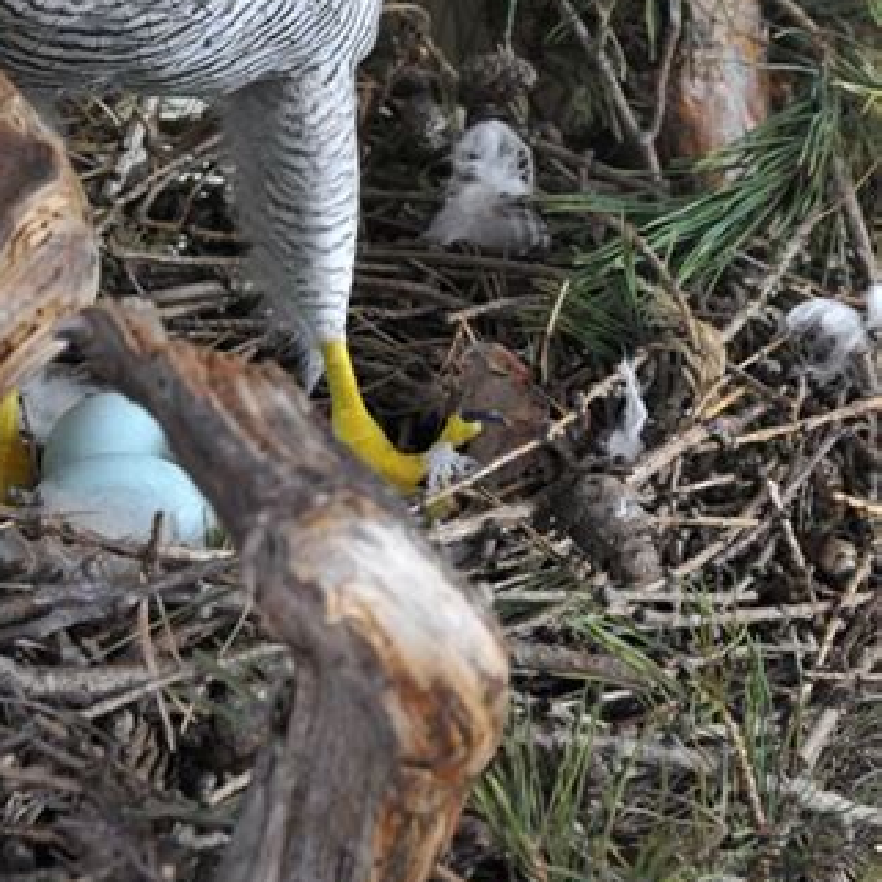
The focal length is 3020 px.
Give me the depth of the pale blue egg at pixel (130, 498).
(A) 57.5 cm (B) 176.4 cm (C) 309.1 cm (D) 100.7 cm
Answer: D
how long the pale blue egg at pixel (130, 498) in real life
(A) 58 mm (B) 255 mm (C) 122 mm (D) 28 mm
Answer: A
